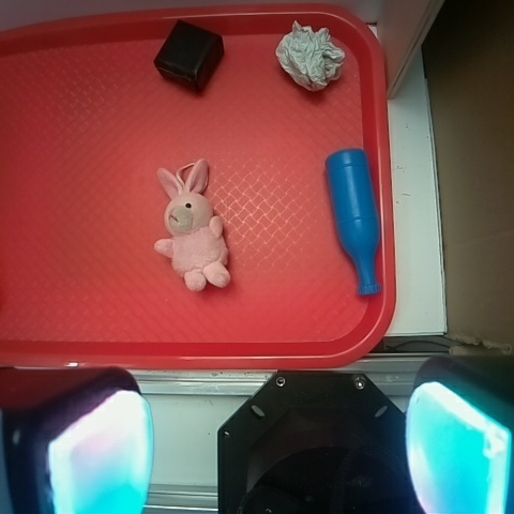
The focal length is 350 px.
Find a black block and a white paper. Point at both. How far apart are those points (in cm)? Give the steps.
Black block: pixel (189, 55), depth ≈ 27.9 cm
White paper: pixel (310, 55), depth ≈ 26.8 cm
Gap across the image ≈ 9.7 cm
Depth gap = 27.9 - 26.8 = 1.1 cm
Distance = √(gap across the image² + depth gap²) = √(9.7² + 1.1²) = 9.8 cm
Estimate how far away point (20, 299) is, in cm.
29.4
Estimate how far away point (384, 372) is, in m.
0.277
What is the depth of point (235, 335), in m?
0.282
